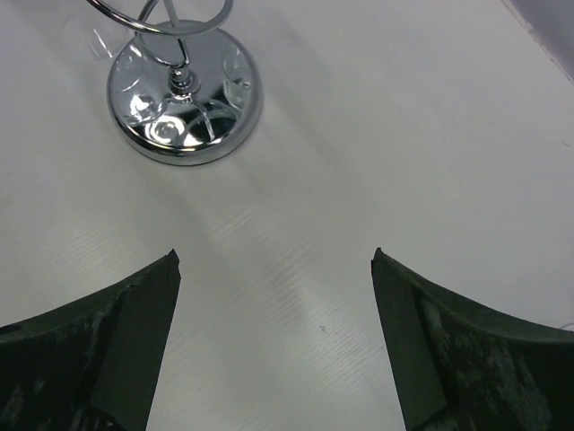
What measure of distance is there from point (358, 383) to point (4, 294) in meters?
0.319

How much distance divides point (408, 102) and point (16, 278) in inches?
16.06

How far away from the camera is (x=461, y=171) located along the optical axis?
0.356 m

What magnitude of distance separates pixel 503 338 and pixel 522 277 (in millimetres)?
338

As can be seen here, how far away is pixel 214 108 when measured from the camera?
0.332 m

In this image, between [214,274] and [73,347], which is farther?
[214,274]

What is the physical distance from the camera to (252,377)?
0.305 m

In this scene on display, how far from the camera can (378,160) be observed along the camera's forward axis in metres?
0.351

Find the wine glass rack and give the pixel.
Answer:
(184, 90)

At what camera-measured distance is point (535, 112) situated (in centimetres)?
37.5

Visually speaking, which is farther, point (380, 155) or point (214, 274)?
point (380, 155)

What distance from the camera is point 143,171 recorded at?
0.332 meters

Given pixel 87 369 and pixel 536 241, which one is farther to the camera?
pixel 536 241

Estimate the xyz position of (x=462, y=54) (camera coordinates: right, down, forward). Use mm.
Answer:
(190, -179, 382)

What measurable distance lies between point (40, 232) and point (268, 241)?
20.6 cm

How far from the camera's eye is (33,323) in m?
0.084

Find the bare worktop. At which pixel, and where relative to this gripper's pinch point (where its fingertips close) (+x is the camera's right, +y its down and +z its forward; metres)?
(296, 180), offset (0.013, -0.056, 0.192)

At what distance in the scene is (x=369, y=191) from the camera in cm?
34.5

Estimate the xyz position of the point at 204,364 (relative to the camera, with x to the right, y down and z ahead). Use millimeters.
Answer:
(-73, 127, 304)
